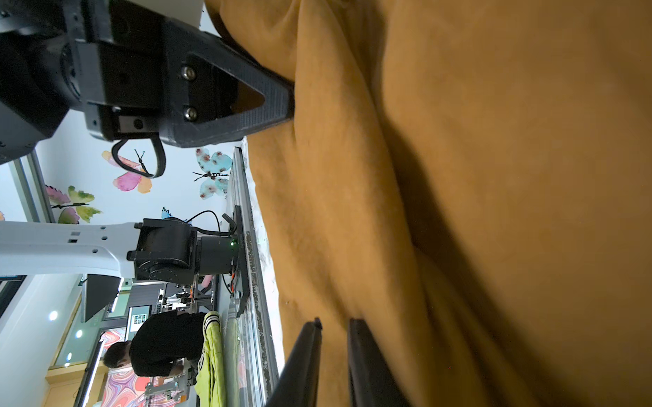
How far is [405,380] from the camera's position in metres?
0.06

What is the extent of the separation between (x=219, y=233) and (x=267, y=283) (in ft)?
0.63

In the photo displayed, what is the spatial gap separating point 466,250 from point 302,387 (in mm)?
57

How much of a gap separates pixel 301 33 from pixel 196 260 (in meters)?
0.38

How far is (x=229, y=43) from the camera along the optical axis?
0.12m

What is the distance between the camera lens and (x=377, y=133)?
3.06 inches

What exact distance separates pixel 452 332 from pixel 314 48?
0.10 meters

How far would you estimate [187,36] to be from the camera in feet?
0.39

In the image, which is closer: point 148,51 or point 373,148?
point 373,148

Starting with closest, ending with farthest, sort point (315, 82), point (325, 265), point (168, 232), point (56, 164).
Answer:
point (315, 82), point (325, 265), point (168, 232), point (56, 164)

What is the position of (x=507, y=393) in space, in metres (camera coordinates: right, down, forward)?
(0.048, 0.047, 0.062)

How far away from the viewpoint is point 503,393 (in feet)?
0.20

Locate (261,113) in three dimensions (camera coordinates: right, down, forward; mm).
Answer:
(-32, -42, 116)

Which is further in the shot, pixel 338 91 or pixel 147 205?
pixel 147 205

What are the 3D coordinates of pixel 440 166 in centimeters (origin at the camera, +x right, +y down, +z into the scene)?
(3.3, -1.0, 6.7)

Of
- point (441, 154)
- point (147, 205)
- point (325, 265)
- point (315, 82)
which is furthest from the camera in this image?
point (147, 205)

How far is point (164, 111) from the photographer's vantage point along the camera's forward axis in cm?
13.2

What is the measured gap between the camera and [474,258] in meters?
0.07

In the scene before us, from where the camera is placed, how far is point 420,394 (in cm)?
6.1

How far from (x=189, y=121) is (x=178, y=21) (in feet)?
0.15

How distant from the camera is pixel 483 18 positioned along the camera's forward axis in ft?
0.18

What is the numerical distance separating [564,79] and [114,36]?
165 millimetres

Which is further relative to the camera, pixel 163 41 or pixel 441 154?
pixel 163 41
